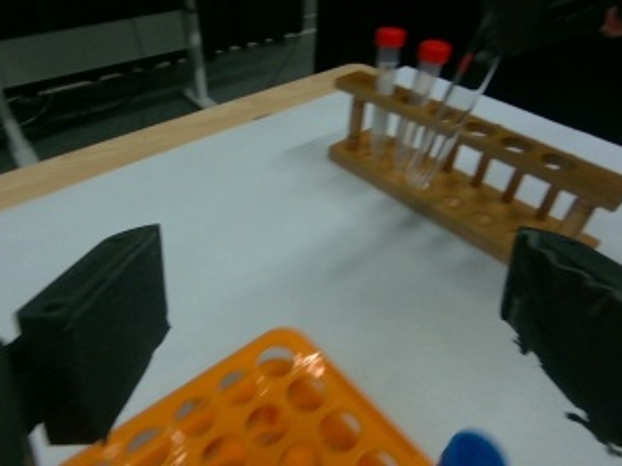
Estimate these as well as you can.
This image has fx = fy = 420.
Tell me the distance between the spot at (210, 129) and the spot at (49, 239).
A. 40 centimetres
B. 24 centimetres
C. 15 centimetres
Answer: B. 24 centimetres
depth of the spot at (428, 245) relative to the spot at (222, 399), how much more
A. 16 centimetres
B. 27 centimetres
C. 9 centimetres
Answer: A. 16 centimetres
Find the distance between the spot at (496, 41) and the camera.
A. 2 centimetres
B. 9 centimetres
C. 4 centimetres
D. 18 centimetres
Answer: D. 18 centimetres
